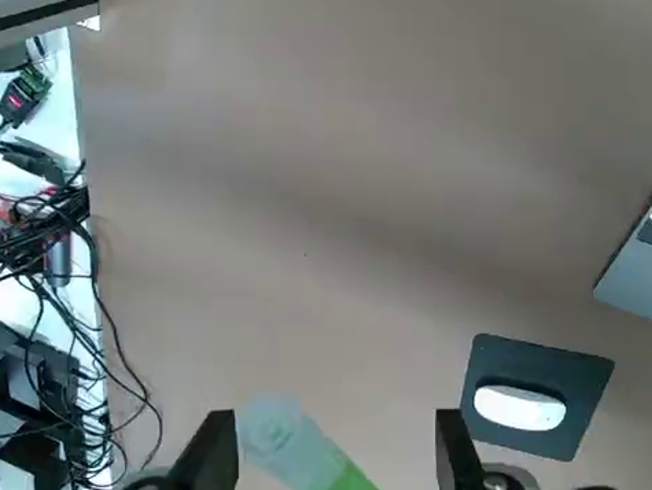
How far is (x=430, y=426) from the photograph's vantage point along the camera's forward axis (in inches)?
29.73

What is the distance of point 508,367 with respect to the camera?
64.2 centimetres

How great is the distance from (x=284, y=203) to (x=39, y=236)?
0.347 metres

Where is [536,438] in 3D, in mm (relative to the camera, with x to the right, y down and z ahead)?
(283, 261, 696)

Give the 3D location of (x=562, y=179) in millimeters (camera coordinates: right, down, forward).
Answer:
(224, -63, 488)

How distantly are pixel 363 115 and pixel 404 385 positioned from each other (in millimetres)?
385

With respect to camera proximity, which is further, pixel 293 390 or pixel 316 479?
pixel 293 390

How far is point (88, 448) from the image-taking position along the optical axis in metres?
1.105

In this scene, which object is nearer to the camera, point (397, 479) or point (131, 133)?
point (131, 133)

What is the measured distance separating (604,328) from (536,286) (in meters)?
0.093

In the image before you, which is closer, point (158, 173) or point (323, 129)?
point (323, 129)

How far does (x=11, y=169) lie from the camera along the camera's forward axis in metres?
0.738

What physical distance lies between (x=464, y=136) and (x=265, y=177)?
227 millimetres

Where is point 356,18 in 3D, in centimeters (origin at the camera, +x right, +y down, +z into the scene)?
(2.7, -20.2, 47.0)

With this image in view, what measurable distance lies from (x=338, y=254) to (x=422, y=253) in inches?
3.99

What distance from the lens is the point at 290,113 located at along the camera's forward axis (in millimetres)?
547

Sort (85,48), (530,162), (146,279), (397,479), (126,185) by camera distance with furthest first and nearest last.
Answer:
(397,479)
(146,279)
(126,185)
(85,48)
(530,162)

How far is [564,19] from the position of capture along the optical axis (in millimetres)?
413

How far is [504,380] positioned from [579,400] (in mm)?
93

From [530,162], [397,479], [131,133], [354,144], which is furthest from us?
[397,479]

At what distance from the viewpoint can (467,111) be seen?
484 mm

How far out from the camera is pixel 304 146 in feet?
1.847

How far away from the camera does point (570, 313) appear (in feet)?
1.869
